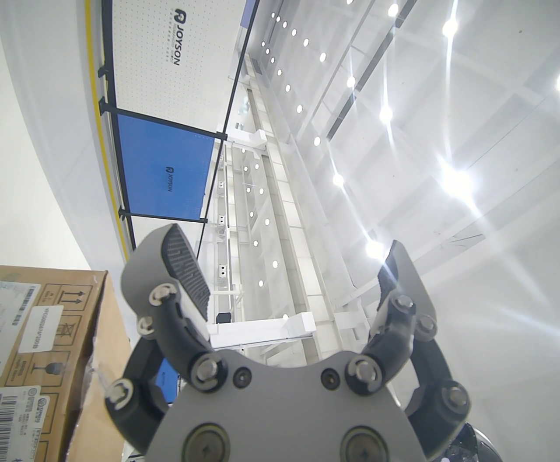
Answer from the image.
foreground pick, the surface at (103,133) vs the surface at (155,156): The surface at (103,133).
depth at the surface at (267,330): 5.2 meters.
direct distance the surface at (155,156)–the surface at (164,314): 2.8 meters.
estimated depth of the surface at (142,28): 1.5 meters.
range the surface at (267,330) to the surface at (103,133): 5.0 meters.
